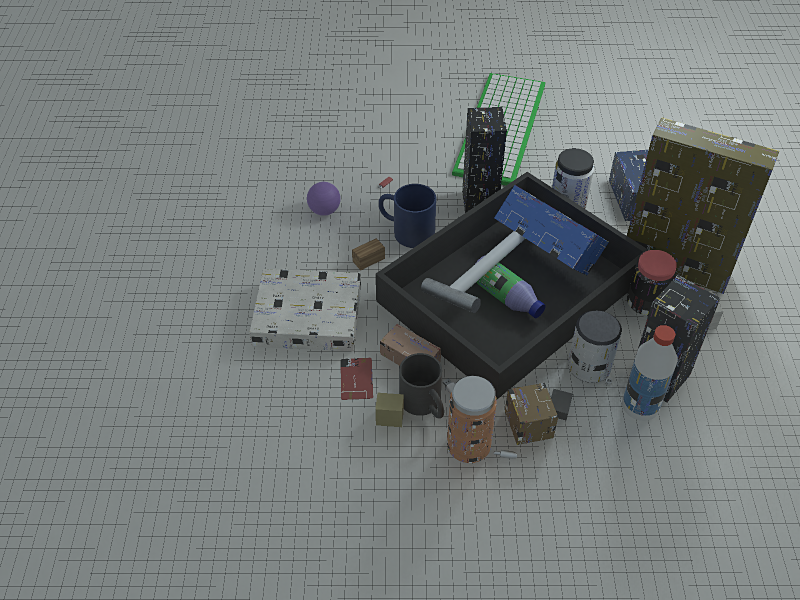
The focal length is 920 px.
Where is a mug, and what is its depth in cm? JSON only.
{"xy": [412, 222], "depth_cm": 172.9}
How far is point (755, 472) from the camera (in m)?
1.45
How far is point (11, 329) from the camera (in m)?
1.65
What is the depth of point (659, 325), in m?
1.44
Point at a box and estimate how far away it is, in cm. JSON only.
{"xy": [551, 230], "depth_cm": 166.5}
